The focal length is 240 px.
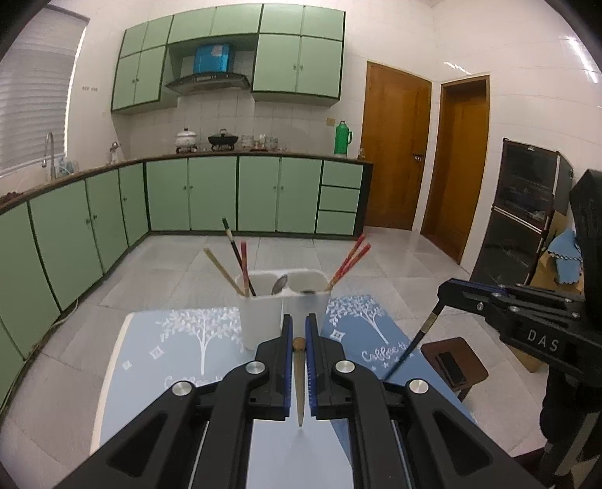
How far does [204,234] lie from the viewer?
2168 mm

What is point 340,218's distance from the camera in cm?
221.7

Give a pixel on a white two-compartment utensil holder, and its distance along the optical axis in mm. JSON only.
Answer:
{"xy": [282, 306], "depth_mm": 353}

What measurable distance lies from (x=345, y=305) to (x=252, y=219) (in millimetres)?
1751

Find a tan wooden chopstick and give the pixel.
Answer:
(299, 380)

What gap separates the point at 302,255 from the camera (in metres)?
1.925

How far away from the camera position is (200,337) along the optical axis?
391 millimetres

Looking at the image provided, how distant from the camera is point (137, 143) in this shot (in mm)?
2144

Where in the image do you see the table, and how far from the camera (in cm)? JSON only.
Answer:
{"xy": [119, 345], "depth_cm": 32.2}

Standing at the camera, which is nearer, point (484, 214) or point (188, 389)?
point (188, 389)

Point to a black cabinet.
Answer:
(527,213)

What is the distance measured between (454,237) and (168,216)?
9.851 feet

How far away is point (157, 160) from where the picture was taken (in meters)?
1.817

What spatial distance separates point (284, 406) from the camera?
60 millimetres

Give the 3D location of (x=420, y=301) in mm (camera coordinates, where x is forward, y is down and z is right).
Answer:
(1442, 379, 818)

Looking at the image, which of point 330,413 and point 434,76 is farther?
point 434,76

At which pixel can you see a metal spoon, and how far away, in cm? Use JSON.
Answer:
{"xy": [279, 285], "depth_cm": 36.8}

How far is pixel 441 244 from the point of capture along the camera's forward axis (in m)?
2.441

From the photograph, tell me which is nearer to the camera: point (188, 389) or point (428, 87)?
point (188, 389)

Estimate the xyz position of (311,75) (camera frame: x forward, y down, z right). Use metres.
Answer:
(1.737, -1.516, 0.099)

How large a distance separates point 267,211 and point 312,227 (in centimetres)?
44.0

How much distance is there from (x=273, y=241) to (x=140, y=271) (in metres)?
1.176
